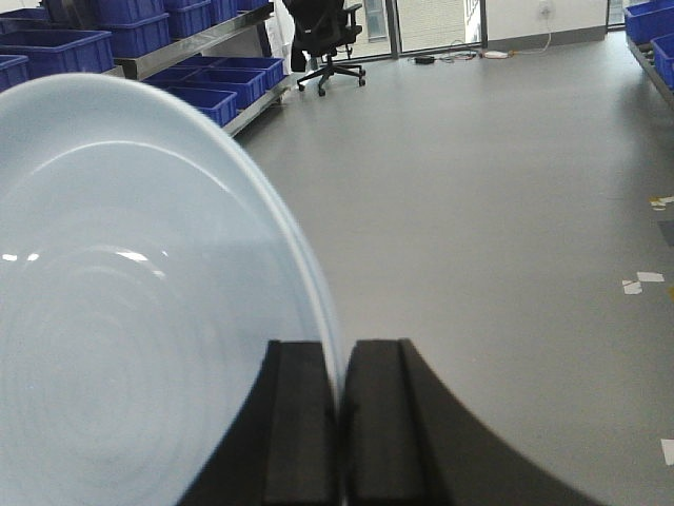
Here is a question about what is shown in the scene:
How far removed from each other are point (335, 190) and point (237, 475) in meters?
2.566

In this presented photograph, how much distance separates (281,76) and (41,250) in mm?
4104

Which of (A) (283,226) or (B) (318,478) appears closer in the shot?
(B) (318,478)

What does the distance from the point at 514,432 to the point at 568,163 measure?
1544mm

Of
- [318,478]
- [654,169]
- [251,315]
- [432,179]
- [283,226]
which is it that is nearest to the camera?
[318,478]

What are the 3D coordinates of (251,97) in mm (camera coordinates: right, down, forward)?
(-562, -935, 3537)

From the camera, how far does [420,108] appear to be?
3.551 metres

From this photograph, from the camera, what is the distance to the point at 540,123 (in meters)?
2.889

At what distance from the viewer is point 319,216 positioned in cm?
239.7

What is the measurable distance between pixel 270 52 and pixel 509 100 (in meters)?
1.961

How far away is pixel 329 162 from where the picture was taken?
9.784 ft

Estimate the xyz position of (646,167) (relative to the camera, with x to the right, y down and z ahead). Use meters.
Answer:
(1.312, -0.289, 2.215)

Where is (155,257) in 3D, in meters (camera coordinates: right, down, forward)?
(-0.055, 0.007, 0.160)

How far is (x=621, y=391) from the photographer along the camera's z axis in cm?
125.6

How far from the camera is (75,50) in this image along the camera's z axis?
2.084 metres

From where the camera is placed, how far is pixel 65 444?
0.164 meters

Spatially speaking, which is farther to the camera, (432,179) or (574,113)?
(574,113)

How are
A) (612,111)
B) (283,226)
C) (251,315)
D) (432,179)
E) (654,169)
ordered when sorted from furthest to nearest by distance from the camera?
1. (612,111)
2. (432,179)
3. (654,169)
4. (251,315)
5. (283,226)

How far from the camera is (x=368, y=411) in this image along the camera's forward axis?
0.091 meters

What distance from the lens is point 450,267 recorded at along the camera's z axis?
1.845m

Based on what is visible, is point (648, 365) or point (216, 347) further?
point (648, 365)

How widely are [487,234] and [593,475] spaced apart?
40.74 inches

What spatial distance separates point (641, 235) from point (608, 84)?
1.838 meters
